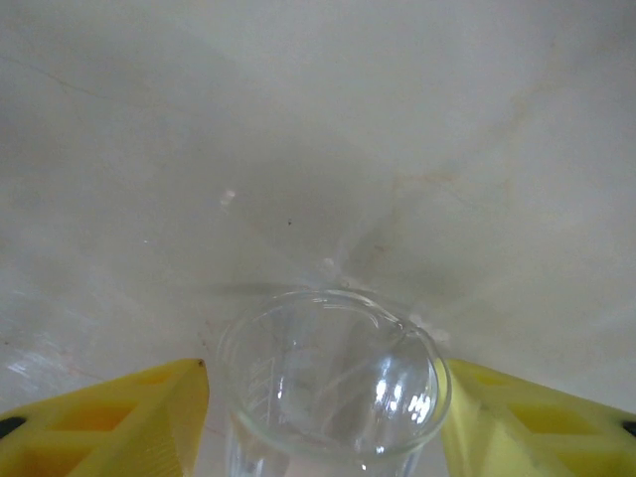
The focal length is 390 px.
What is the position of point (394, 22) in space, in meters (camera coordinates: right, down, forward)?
(0.016, -0.043, 0.078)

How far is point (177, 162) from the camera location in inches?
3.82

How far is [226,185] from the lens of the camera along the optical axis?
0.097 metres

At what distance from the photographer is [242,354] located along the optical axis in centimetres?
11.6

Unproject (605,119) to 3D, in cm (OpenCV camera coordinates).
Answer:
(5.9, -2.4, 7.9)

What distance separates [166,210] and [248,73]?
0.042 meters

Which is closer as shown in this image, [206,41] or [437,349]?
[206,41]

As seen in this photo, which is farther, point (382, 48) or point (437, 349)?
point (437, 349)

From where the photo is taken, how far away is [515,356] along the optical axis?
0.340 feet

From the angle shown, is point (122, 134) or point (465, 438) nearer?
point (465, 438)

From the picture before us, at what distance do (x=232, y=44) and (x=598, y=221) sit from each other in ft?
0.296

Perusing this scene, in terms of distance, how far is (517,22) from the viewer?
0.074 metres

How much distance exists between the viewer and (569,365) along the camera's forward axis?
4.02 inches

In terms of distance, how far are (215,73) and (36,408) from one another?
74mm

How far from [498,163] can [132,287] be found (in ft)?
0.340

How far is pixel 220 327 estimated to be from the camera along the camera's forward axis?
0.116 meters

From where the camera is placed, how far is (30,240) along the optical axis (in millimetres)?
114
